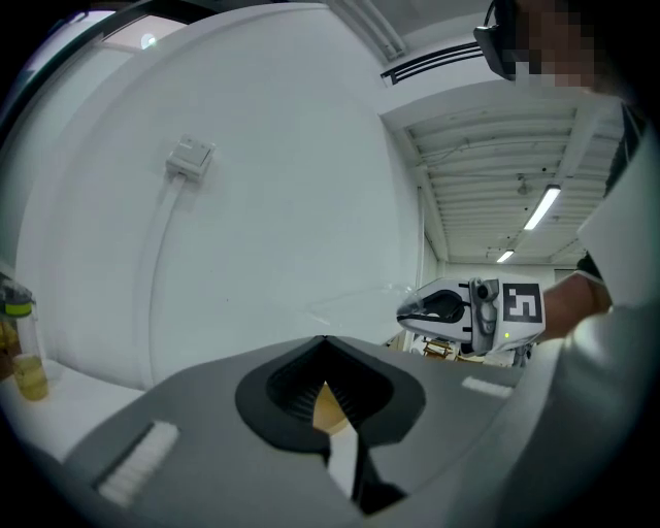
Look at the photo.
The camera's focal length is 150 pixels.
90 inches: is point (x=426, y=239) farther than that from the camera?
Yes
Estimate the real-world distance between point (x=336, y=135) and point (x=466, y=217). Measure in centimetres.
Just about 339.7 centimetres.
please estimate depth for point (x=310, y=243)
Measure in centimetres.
Estimated at 52.8 centimetres.
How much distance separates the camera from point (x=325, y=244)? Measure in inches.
About 22.7 inches.
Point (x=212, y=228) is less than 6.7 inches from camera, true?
No
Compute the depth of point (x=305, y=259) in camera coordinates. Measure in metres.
It's roughly 0.513 metres from the lens.
